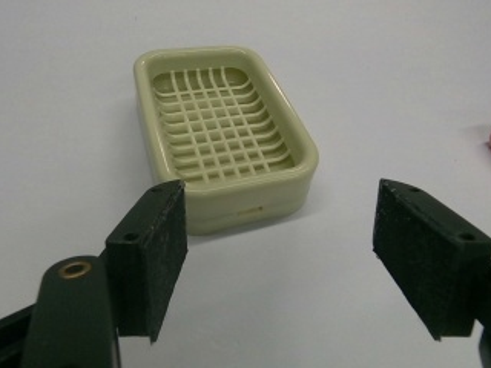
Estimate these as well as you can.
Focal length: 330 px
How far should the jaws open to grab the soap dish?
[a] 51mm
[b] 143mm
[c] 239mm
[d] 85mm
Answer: [d]
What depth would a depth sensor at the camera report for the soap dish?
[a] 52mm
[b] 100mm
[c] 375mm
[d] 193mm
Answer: [d]
